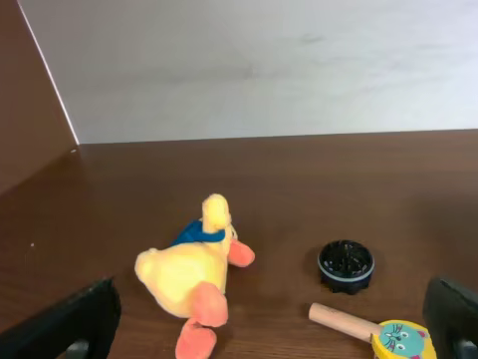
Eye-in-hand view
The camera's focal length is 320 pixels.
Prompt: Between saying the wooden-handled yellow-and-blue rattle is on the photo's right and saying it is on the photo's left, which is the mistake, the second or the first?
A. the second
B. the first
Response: A

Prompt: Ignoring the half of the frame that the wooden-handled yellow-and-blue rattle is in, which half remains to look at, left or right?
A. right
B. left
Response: B

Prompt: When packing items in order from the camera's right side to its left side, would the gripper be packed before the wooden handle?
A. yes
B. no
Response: B

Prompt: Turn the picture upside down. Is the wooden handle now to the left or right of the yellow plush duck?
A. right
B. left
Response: B

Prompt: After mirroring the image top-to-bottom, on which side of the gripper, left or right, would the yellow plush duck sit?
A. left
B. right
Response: A

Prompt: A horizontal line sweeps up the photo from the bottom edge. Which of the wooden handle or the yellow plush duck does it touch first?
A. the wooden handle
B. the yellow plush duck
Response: A

